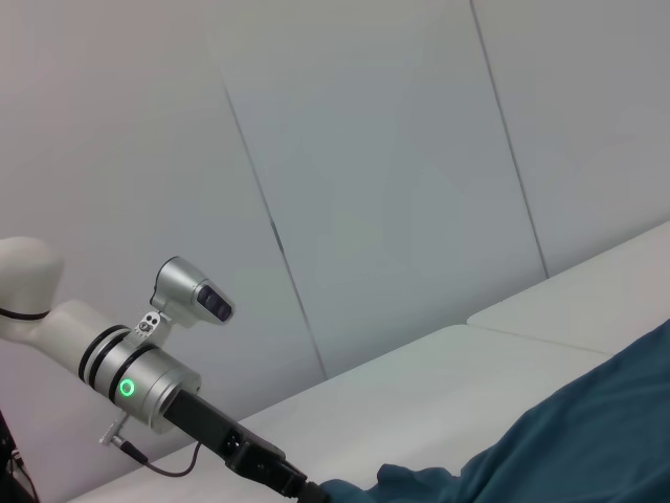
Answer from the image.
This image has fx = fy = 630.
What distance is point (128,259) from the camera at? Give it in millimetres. Point (128,259) sits about 828mm away.
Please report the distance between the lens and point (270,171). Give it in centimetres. Point (270,171) sits about 87.8cm away.
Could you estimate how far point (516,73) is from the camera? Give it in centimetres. The camera is 96.2cm from point (516,73).
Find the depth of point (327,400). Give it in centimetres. Somewhere near 80.3cm.
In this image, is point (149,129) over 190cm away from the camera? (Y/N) N.
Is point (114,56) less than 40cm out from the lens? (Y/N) N.
